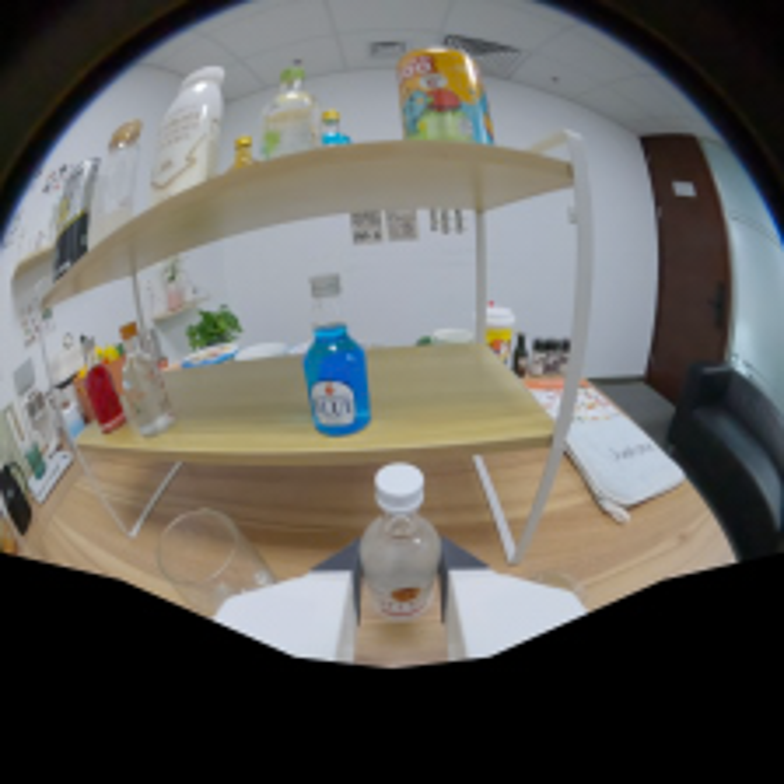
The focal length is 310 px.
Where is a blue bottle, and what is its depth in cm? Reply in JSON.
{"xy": [337, 369], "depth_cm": 17.4}
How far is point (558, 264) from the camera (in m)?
1.804
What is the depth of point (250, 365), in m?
0.338
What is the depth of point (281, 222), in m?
0.277
